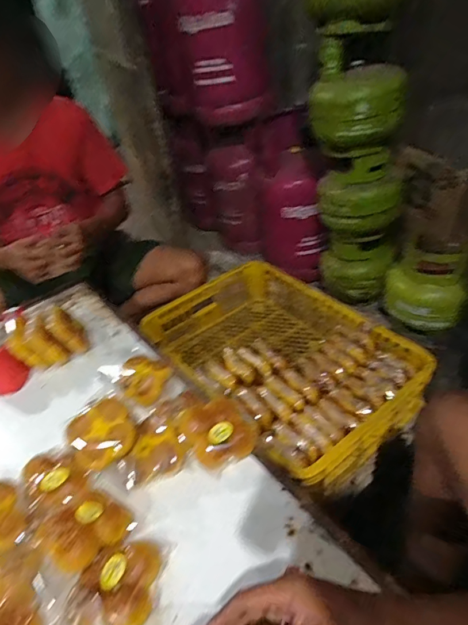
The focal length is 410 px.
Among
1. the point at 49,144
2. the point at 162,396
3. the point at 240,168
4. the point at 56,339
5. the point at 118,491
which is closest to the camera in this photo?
the point at 118,491

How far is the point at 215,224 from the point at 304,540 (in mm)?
1554

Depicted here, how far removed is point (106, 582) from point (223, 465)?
0.773ft

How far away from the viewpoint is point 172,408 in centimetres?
76.5

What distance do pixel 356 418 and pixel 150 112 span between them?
1183mm

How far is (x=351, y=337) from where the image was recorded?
100.5 centimetres

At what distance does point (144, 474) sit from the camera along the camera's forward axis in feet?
2.316

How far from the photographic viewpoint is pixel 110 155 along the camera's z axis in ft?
3.932

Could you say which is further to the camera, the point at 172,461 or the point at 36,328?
the point at 36,328

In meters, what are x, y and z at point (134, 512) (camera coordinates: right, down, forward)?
(-0.161, 0.324, 0.671)

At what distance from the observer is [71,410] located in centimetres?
86.8

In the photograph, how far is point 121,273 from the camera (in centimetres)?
122.6

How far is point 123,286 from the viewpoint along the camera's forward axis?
4.011 ft

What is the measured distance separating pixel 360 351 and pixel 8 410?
779 mm

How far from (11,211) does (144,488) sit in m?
0.867

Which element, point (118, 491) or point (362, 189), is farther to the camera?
point (362, 189)

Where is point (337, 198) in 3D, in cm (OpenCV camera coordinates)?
(29.7, -32.9, 119.3)

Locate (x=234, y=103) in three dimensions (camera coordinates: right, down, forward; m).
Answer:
(0.001, -0.730, 1.446)

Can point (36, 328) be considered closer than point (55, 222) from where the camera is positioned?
Yes

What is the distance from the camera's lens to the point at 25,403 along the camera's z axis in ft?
2.930

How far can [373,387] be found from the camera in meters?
0.843

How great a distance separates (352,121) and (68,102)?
764 mm

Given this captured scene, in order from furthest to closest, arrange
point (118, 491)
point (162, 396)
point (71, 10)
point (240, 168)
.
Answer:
point (71, 10), point (240, 168), point (162, 396), point (118, 491)
